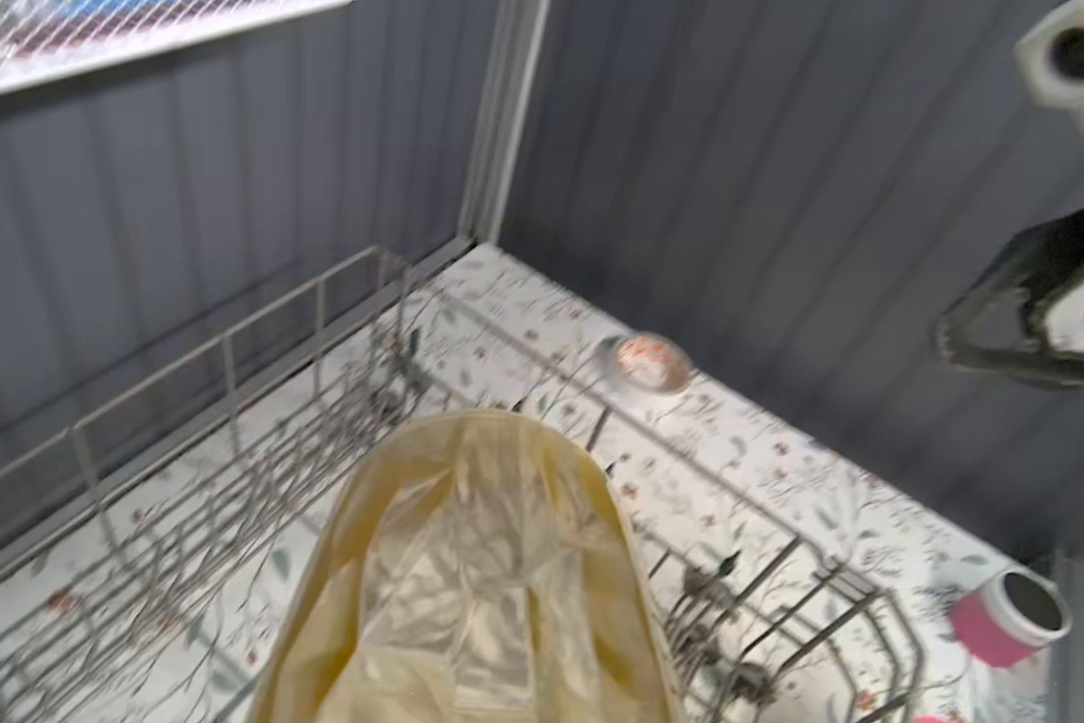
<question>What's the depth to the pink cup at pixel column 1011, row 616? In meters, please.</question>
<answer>0.562</answer>
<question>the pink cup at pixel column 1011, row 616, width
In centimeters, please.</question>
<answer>8.8</answer>
